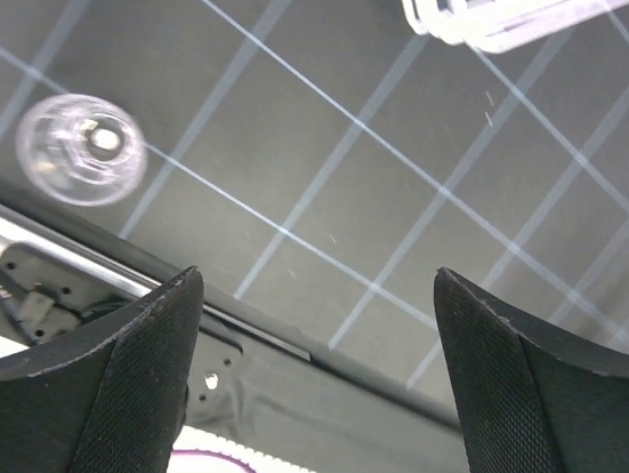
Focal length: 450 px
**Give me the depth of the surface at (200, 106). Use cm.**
33.3 cm

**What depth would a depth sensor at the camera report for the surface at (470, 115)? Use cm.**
38.6 cm

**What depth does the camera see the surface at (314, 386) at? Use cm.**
43.2 cm

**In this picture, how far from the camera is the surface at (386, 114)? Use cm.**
36.8 cm

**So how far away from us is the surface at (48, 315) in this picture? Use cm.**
34.7 cm

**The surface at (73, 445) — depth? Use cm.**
7.7 cm

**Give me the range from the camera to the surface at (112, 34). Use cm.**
30.5 cm

